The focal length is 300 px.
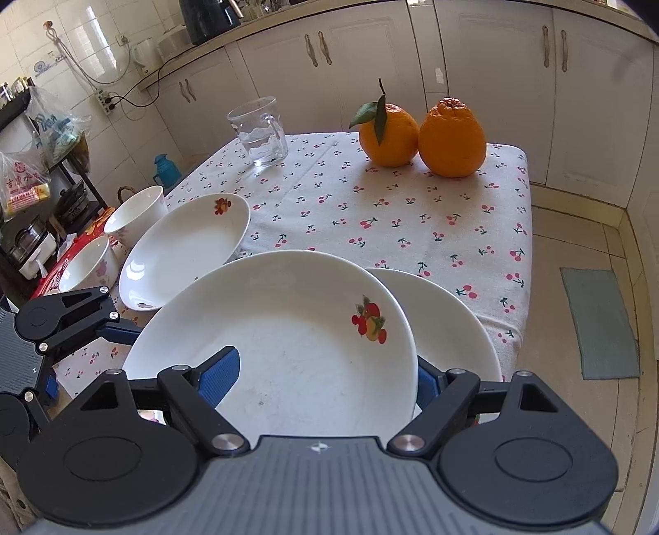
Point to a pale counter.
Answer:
(292, 12)

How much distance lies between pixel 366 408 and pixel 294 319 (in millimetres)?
66

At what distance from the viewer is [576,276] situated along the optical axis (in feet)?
2.357

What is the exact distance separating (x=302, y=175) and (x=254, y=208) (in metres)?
0.082

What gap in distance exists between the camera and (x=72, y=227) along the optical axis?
112.2 centimetres

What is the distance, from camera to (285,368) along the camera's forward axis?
0.157 m

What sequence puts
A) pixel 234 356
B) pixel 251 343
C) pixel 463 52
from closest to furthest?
1. pixel 234 356
2. pixel 251 343
3. pixel 463 52

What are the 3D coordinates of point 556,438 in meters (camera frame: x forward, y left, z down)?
(0.047, -0.054, 0.035)

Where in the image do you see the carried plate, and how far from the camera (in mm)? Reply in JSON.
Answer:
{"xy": [288, 329], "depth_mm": 170}

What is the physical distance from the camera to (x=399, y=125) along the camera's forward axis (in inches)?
12.17

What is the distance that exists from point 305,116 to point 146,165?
109.6cm

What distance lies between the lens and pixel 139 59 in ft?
3.949

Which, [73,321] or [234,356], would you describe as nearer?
[234,356]

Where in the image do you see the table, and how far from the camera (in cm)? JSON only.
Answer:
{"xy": [370, 205], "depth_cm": 32.2}

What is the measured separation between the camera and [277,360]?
161mm

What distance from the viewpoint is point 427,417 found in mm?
66

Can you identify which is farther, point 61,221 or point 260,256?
point 61,221

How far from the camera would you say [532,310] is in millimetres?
717

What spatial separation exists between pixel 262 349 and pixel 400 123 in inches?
11.40

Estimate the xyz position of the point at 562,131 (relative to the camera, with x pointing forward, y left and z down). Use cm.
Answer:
(68.0, -80.2, -49.9)
